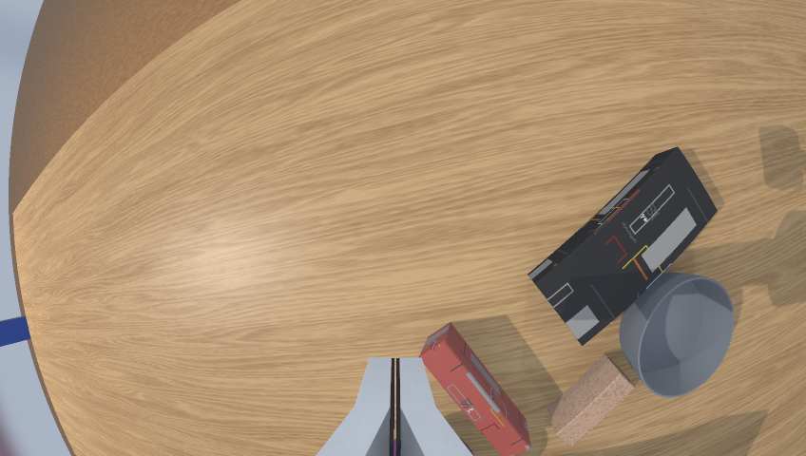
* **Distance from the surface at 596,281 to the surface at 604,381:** 66mm
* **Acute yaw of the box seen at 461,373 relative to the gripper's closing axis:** 51°
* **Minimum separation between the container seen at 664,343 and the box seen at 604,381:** 5mm
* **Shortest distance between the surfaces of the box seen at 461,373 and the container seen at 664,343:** 78mm
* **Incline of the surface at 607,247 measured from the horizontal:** 0°
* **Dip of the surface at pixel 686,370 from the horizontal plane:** 85°
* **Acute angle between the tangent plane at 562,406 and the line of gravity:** 0°
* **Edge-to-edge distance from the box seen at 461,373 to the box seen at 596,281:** 57mm
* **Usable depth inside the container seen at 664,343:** 33mm
